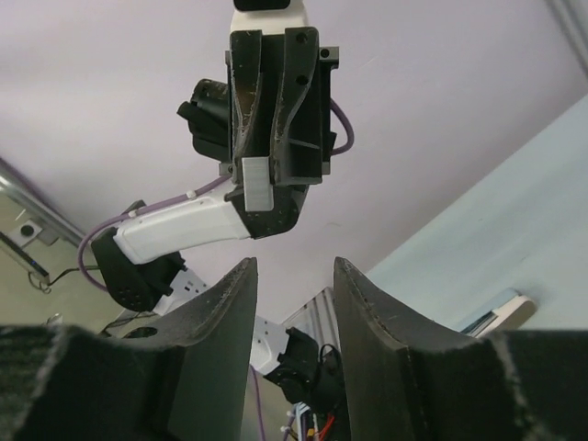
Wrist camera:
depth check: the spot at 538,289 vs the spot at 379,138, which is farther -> The spot at 379,138.
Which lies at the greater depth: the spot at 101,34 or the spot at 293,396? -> The spot at 101,34.
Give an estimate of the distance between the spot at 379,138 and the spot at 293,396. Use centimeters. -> 51.2 cm.
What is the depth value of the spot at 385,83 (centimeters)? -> 70.1 cm.
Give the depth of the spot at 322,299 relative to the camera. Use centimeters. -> 85.8 cm.
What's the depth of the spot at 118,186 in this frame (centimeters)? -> 75.4 cm.
